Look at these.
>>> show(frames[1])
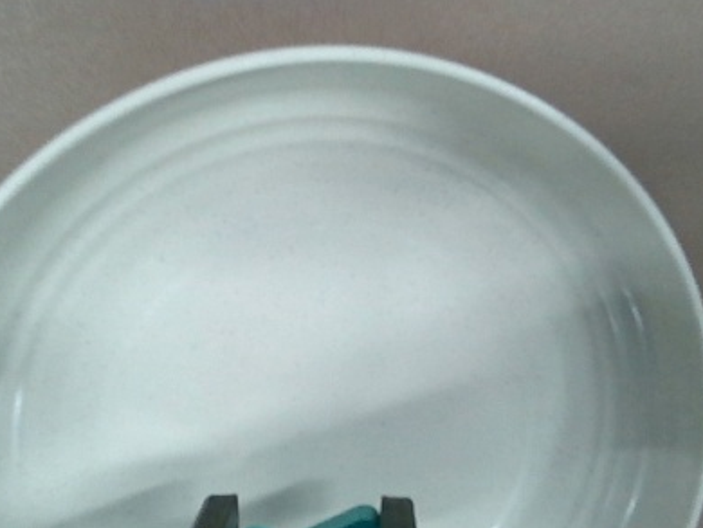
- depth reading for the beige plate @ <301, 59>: 140 millimeters
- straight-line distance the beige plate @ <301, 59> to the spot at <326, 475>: 107 millimeters
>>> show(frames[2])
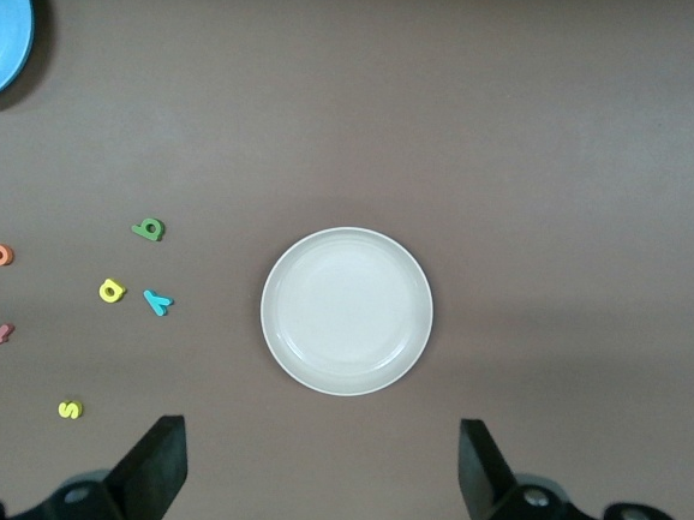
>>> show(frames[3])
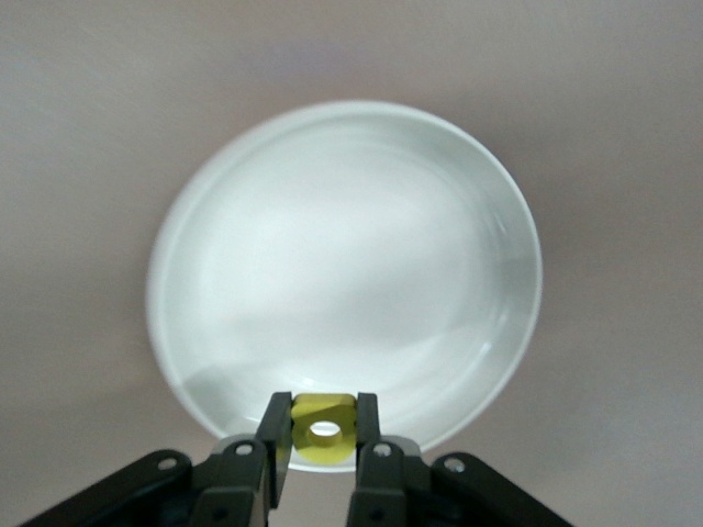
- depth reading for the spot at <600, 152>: 239 millimeters
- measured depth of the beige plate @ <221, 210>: 196 millimeters
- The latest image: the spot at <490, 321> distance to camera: 246 millimeters
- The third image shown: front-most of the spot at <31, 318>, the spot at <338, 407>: The spot at <338, 407>
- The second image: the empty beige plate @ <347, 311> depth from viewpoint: 555 millimeters
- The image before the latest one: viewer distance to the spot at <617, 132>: 528 millimeters
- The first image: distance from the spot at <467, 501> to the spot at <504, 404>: 30 millimeters
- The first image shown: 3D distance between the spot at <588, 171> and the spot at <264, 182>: 75 millimeters
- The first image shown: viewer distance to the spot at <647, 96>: 185 millimeters
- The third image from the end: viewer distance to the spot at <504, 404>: 189 millimeters
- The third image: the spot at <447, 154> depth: 205 millimeters
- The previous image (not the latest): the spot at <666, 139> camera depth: 528 millimeters
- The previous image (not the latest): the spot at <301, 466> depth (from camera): 586 millimeters
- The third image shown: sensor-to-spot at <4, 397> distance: 221 millimeters
